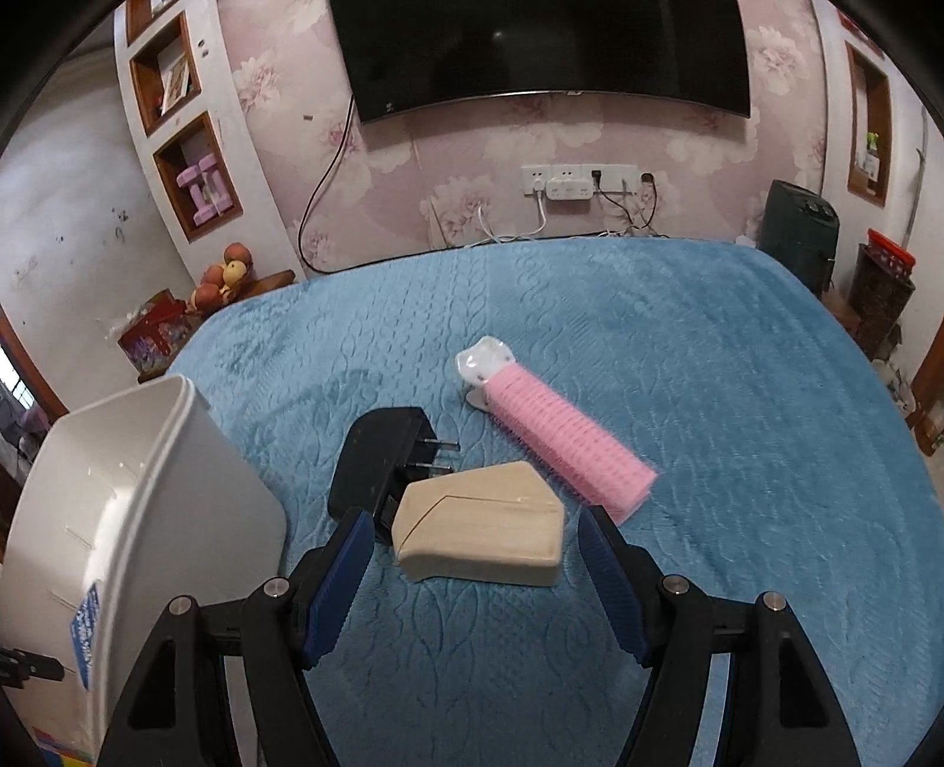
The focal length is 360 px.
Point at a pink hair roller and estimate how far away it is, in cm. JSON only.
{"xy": [566, 448], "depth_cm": 13.7}
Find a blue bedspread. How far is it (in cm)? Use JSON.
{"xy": [737, 384], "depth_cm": 16.6}
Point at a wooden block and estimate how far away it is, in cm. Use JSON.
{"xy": [480, 540], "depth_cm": 11.5}
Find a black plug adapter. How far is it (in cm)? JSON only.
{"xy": [377, 465], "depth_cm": 14.3}
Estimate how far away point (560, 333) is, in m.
0.215
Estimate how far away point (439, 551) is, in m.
0.115
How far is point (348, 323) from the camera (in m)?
0.264
